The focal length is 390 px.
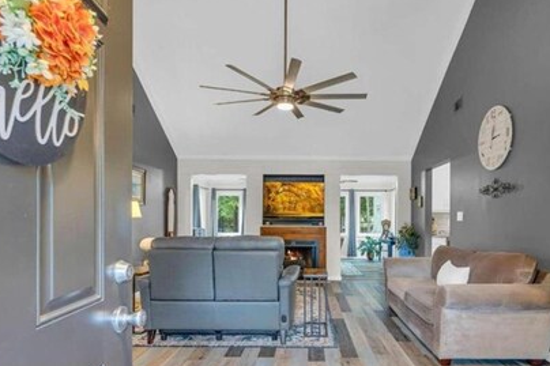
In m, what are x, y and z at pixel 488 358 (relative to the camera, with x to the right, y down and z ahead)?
(1.70, 1.40, 2.85)

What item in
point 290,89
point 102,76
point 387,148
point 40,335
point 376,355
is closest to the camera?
point 40,335

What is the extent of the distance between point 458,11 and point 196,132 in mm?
4696

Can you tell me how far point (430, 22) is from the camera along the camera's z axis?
5035 mm

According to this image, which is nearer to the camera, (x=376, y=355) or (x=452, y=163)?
(x=376, y=355)

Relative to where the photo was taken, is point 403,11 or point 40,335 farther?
point 403,11

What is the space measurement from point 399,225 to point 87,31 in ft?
25.0

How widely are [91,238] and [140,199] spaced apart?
5652mm

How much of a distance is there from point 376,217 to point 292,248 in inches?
201

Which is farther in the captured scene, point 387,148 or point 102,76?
point 387,148

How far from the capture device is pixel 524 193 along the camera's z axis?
339 cm

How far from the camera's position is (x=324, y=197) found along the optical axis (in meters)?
7.86

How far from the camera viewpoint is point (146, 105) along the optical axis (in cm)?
667

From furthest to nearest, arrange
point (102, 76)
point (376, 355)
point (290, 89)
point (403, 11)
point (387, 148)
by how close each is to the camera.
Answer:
1. point (387, 148)
2. point (403, 11)
3. point (290, 89)
4. point (376, 355)
5. point (102, 76)

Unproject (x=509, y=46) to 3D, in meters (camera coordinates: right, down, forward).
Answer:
(2.33, -1.33, 3.78)

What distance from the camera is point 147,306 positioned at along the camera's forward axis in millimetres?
3712

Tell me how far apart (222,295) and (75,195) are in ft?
9.59

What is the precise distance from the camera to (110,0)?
110cm

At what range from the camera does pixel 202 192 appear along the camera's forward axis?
1149 centimetres

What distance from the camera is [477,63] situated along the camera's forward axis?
452 cm

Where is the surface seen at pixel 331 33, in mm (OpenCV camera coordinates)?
(784, -1984, 5347)

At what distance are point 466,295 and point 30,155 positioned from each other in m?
2.95

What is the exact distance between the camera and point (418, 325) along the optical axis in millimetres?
3349
